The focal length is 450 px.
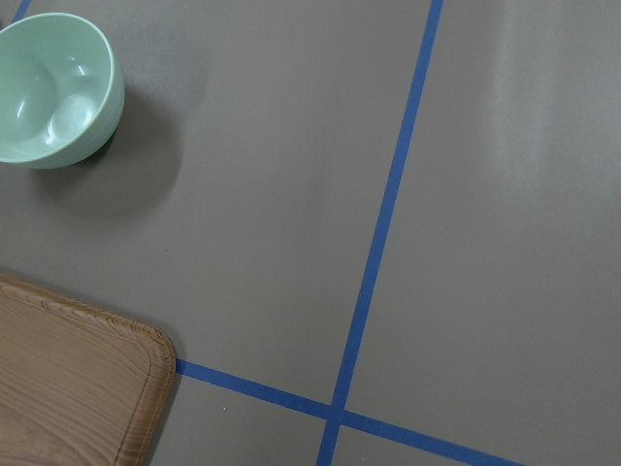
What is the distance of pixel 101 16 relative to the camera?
0.436 metres

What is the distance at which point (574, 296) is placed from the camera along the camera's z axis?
31.7cm

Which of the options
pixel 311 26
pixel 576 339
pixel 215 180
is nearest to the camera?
pixel 576 339

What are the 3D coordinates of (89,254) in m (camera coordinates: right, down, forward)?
(-0.182, 0.016, 0.372)

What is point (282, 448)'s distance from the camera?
0.315 m

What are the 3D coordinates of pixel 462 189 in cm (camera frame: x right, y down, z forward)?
(11.6, -3.5, 34.7)

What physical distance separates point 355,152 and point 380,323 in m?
0.137

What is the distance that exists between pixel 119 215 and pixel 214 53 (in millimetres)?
167

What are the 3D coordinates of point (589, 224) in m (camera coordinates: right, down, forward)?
(0.203, -0.008, 0.328)

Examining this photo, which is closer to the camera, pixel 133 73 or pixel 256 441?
pixel 256 441

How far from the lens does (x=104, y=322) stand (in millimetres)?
341

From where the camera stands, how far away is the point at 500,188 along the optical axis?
1.126ft

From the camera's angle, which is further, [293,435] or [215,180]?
[215,180]

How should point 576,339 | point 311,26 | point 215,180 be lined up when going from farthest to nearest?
point 311,26
point 215,180
point 576,339

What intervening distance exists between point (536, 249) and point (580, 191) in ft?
0.185

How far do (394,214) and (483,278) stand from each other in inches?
3.15

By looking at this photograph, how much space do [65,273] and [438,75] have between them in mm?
348

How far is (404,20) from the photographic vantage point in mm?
393

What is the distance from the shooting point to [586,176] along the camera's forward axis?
1.106 ft

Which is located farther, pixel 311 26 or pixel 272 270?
pixel 311 26

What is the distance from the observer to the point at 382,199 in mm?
353

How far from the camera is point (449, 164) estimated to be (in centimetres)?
35.3

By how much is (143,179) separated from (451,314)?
0.272m
